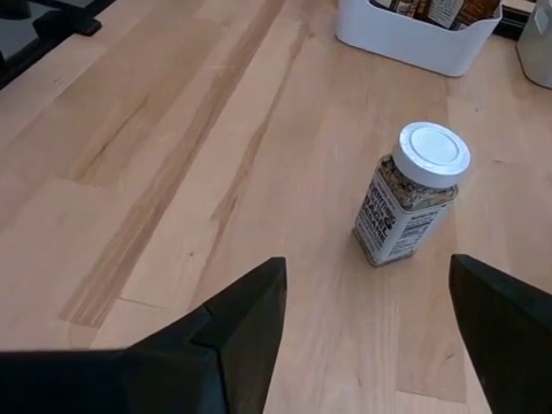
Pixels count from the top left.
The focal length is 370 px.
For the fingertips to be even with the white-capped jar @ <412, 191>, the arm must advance 11.9 cm.
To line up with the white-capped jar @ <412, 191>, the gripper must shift right.
